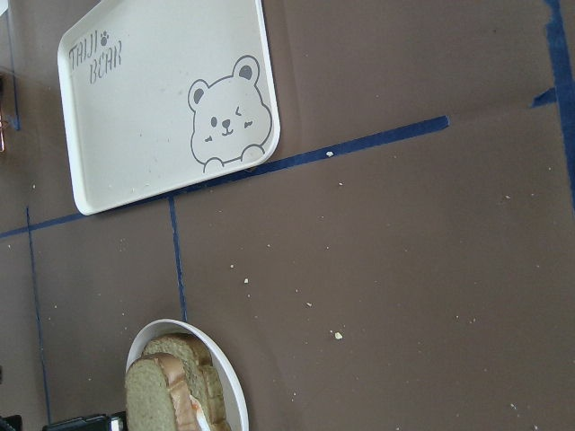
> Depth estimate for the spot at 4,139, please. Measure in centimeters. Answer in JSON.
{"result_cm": 78.0}
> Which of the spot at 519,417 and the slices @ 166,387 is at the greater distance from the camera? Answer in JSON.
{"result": "slices @ 166,387"}
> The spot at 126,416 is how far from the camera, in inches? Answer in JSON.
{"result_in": 19.0}
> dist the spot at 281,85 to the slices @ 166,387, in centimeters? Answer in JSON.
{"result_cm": 31.6}
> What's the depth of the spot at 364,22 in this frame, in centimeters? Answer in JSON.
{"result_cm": 33.5}
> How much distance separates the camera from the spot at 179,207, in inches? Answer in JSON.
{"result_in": 19.0}
